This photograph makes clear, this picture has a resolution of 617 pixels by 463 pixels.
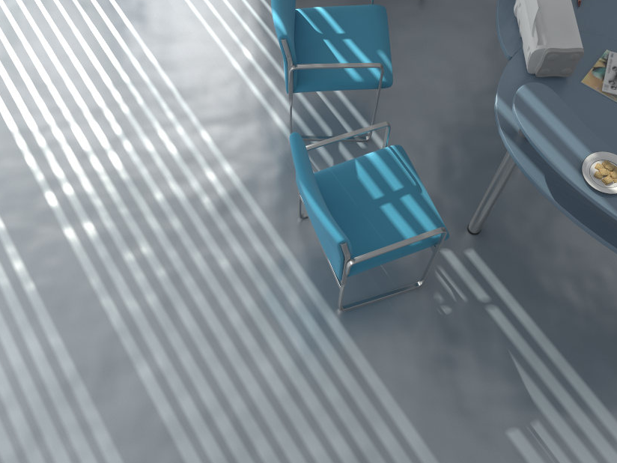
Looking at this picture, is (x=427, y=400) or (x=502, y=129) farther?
(x=427, y=400)

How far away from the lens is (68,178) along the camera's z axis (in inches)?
126

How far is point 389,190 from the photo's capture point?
2.74m

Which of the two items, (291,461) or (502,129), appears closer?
(502,129)

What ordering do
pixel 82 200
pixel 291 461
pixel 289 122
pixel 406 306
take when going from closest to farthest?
pixel 291 461 → pixel 406 306 → pixel 82 200 → pixel 289 122

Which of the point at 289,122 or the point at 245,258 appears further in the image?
the point at 289,122

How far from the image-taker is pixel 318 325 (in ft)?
9.47

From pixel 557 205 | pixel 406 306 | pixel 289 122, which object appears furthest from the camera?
pixel 289 122

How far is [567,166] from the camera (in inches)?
87.2

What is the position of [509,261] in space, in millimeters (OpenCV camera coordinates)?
(909, 135, 3050)

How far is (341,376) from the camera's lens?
9.14ft

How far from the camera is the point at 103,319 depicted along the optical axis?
9.43 feet

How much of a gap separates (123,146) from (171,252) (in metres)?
0.65

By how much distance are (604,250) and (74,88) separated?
8.94 ft

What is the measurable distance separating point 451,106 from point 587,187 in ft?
4.48

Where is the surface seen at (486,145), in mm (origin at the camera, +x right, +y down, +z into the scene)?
(875, -422, 3334)

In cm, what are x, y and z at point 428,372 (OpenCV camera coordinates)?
(51, 60, 281)

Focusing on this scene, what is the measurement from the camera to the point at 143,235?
3.06 metres

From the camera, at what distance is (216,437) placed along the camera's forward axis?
266cm

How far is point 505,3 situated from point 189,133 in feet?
5.15

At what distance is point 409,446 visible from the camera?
8.74 feet

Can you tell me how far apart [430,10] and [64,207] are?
87.9 inches

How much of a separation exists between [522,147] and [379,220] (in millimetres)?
601
